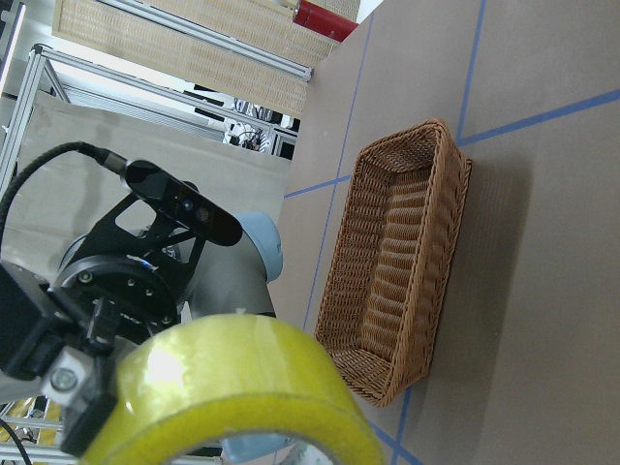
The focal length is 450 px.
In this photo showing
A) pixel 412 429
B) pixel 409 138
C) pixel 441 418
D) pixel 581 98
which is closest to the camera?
pixel 581 98

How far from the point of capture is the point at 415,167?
65.2cm

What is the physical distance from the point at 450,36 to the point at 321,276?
49.2cm

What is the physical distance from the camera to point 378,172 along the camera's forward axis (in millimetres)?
724

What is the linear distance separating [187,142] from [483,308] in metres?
1.399

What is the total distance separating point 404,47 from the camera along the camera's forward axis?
798 millimetres

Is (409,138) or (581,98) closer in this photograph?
(581,98)

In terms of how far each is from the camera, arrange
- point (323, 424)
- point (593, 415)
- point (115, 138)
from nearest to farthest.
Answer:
point (323, 424) < point (593, 415) < point (115, 138)

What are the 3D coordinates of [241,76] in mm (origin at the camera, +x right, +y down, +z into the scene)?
(-279, -631, 1821)

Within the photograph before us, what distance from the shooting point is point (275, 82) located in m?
1.845

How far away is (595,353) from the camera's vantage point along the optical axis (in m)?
0.356

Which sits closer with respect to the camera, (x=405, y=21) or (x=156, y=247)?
(x=156, y=247)

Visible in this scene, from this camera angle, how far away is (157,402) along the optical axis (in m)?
0.209

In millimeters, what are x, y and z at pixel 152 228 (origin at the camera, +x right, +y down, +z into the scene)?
(-105, -2, 299)

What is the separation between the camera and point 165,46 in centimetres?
173.4

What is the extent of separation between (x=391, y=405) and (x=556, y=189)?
0.345 metres

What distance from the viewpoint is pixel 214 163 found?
5.490 ft

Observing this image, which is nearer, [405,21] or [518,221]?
[518,221]

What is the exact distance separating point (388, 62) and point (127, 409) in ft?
2.593

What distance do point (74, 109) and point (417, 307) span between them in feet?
4.950

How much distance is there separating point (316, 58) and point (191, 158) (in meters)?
0.631

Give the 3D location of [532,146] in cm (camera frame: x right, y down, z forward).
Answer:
(23.2, -8.8, 46.6)

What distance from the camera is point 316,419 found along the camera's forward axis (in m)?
0.232
